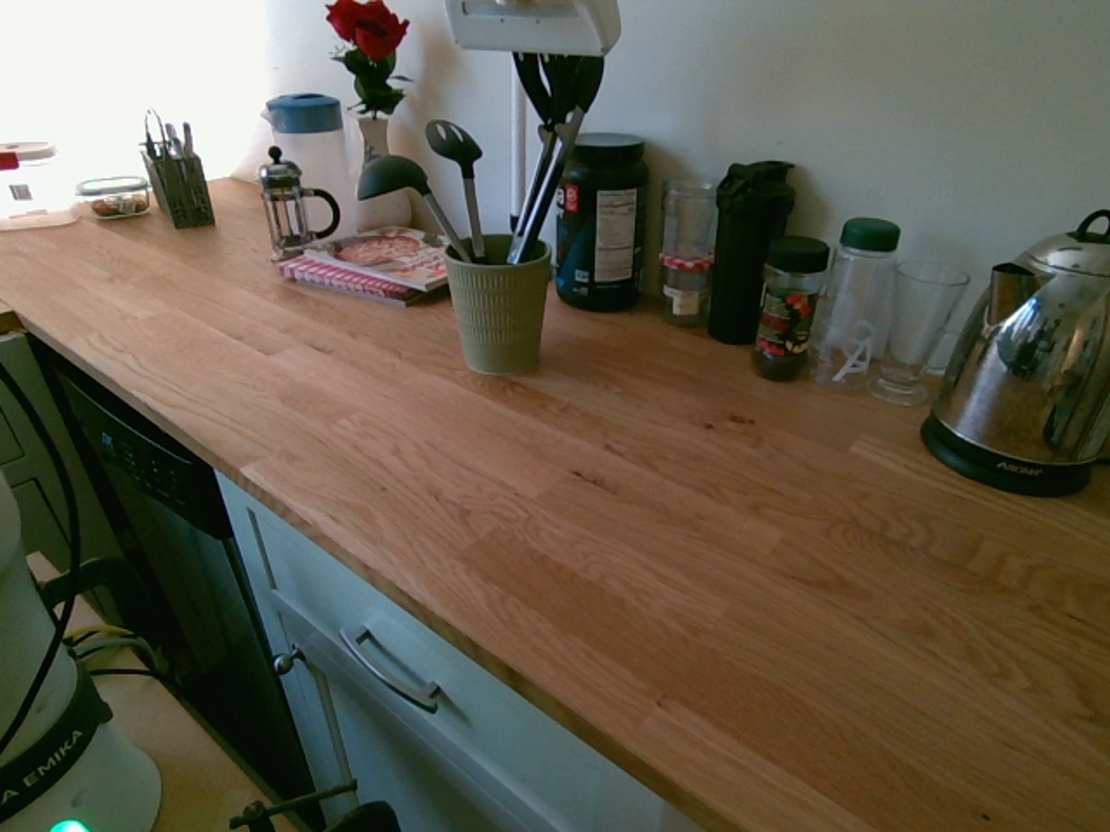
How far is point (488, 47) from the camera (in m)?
0.76
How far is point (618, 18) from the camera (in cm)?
69.6
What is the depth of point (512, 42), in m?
0.74
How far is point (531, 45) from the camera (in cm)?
73.5
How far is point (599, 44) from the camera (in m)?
0.69
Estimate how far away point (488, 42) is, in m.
0.76
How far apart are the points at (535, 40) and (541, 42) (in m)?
0.008
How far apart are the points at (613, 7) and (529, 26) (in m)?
0.09
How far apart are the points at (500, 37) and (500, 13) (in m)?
0.03
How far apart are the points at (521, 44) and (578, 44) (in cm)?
7.1
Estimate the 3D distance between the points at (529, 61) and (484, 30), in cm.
5.7
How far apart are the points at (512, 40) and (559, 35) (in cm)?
6.1
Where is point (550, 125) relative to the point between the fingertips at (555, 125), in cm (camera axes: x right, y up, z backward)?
-0.6, -0.2, 0.4
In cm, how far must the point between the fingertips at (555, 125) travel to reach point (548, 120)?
1.4
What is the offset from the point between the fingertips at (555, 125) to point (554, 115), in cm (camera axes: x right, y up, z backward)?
-0.2, 0.1, 2.6
